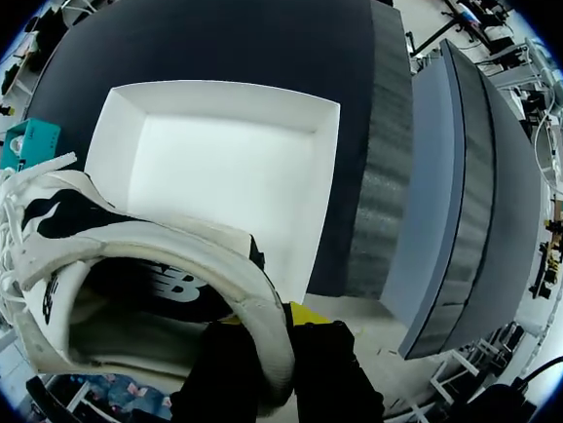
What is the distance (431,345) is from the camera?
472mm

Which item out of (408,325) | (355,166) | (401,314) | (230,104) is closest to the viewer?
(230,104)

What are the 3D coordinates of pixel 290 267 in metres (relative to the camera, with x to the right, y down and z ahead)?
(0.017, 0.101, 0.363)

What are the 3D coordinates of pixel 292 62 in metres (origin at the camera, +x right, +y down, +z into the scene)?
(0.026, -0.332, 0.371)

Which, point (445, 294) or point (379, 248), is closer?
point (379, 248)

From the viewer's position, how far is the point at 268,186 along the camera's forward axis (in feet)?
1.253

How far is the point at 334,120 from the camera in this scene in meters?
0.247

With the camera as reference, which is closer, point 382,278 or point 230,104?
point 230,104

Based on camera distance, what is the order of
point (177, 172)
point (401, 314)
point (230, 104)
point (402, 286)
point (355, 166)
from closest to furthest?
point (230, 104) → point (177, 172) → point (355, 166) → point (401, 314) → point (402, 286)

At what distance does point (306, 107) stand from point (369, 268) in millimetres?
349

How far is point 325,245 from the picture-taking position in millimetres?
399

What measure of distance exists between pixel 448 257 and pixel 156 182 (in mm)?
786

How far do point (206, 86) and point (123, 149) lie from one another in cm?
21.9

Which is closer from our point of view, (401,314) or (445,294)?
(445,294)

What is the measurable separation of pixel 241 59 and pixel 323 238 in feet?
1.406

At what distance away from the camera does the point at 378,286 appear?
420 mm

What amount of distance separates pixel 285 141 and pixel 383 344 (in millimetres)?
1725

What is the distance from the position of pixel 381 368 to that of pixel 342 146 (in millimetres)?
1967

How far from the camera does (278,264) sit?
38.9cm

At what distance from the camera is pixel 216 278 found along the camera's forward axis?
6.7cm

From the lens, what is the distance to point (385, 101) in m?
0.393

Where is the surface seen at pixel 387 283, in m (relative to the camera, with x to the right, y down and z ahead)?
(0.252, 0.166, 0.421)

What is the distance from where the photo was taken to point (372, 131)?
1.293 feet
